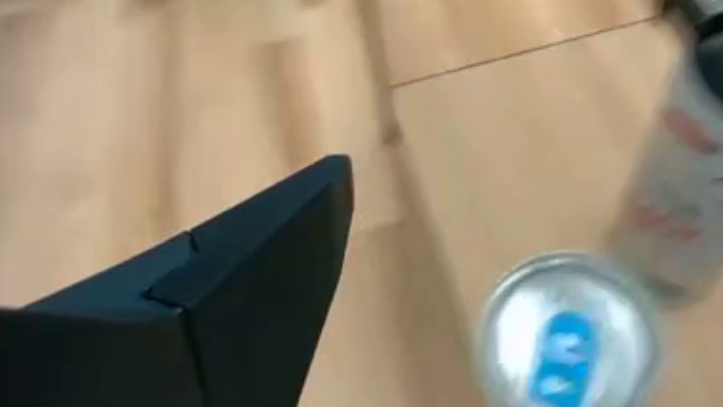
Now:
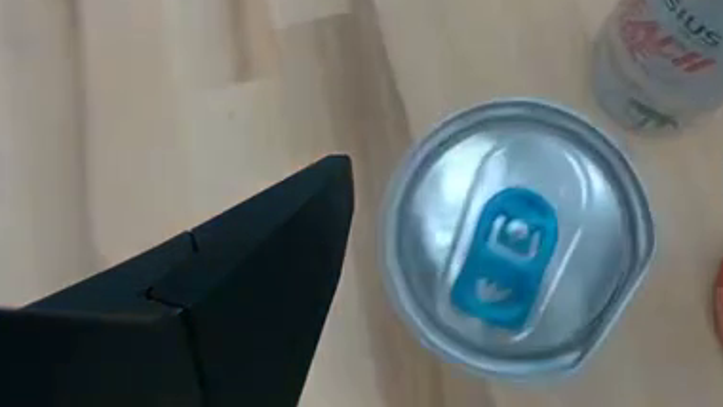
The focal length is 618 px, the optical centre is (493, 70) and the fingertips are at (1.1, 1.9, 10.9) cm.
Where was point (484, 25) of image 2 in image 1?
[517, 222]
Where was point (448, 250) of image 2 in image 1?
[521, 359]
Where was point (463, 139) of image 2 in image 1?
[523, 287]
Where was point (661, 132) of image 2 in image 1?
[674, 301]
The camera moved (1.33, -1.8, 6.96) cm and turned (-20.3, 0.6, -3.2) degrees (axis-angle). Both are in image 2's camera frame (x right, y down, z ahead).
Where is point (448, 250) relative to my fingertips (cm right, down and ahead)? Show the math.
Same point in image 1: (521, 359)
Lens distortion: small
Without the rotation = (521, 359) rotated by (20.3, -0.6, 3.2) degrees = (503, 122)
Parallax in y = 122 - 250 = -128 px
Pixels from centre = 122 - 70 = 52 px
Depth = (focal length · move down - pixels from centre · move ahead) / parallax = (618 · (-1.8) - 52 · 6.96) / (-128) = (-1112.4 - 361.92) / (-128) = -1474.32 / (-128) = 11.5 cm
Right of the camera = (x - centre x) · depth / focal length = (448 - 493) · 11.5 / 618 = -0.8 cm
Down from the camera = (y - centre y) · depth / focal length = (250 - 70) · 11.5 / 618 = 3.3 cm
Offset = (right, down, depth) - fingertips = (-0.8, 3.3, 11.5) - (1.1, 1.9, 10.9) = (-1.9, 1.4, 0.6) cm
Is that point where the fingertips would close? maybe
